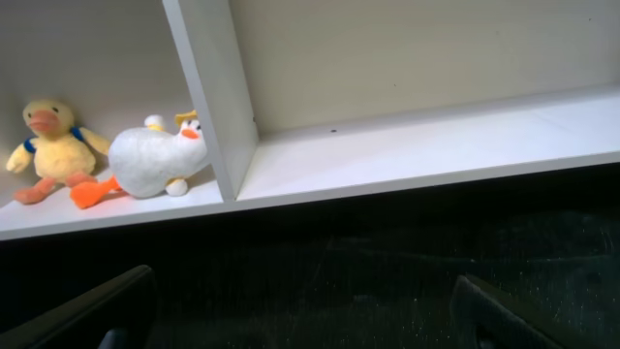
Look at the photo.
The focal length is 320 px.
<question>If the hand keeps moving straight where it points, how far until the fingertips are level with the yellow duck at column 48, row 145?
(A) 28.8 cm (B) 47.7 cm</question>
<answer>A</answer>
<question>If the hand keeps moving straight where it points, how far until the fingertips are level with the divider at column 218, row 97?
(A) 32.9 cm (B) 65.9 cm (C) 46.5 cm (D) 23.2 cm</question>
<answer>D</answer>
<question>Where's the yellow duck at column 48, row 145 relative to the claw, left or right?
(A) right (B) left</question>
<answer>B</answer>
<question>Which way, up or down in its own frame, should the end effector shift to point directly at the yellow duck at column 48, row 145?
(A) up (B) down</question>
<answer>B</answer>
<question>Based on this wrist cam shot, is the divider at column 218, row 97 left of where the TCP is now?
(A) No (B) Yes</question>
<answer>B</answer>
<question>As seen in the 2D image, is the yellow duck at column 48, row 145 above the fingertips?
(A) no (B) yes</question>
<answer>B</answer>
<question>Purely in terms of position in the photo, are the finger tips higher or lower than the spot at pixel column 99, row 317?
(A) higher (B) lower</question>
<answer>A</answer>
